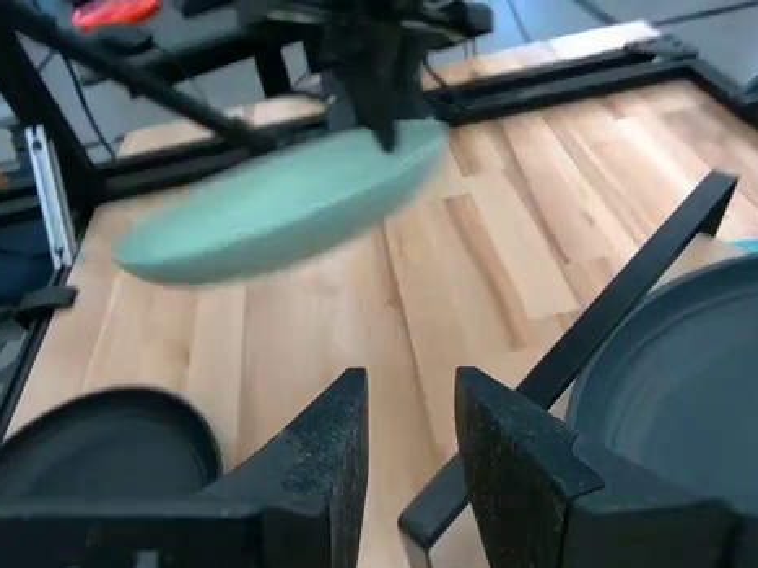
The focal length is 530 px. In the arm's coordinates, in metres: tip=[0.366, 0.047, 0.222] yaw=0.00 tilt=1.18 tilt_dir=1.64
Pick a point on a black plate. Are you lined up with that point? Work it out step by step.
Black plate: at (122, 445)
Where the gripper would land if it went straight down: (441, 510)
Offset right in the image ≈ -0.231 m
Offset up in the image ≈ 0.138 m
Image right, in the arm's axes = (cos(yaw), sin(yaw)) = (cos(0.00), sin(0.00)) = (1.000, 0.000)
Image up, in the arm's axes = (-sin(yaw), cos(yaw)) = (0.000, 1.000)
Move = offset right · image right + offset up · image up = -0.231 · (1.000, 0.000) + 0.138 · (0.000, 1.000) = (-0.231, 0.138) m
New position = tip + move = (0.366, 0.047) + (-0.231, 0.138) = (0.135, 0.185) m
Length of the move = √((-0.231)² + 0.138²) = 0.269 m
Lined up (within 0.02 m)? 0.269 ≥ 0.02, so no
